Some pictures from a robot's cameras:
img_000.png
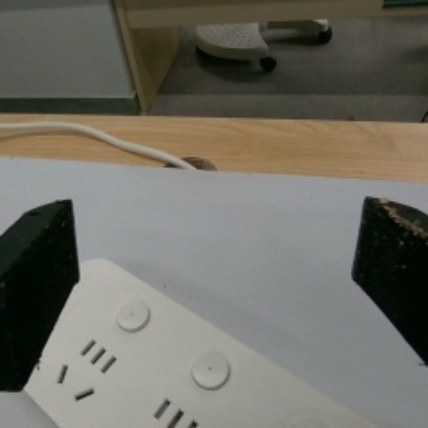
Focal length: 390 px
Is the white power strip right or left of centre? Left
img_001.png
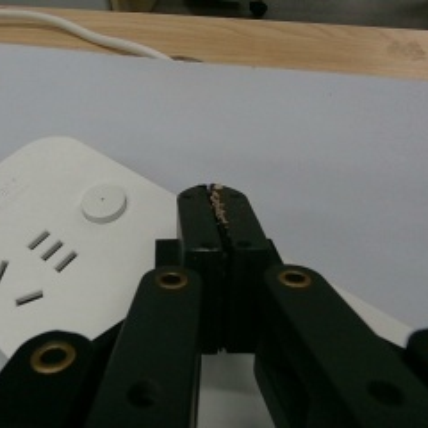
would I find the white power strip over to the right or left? Left
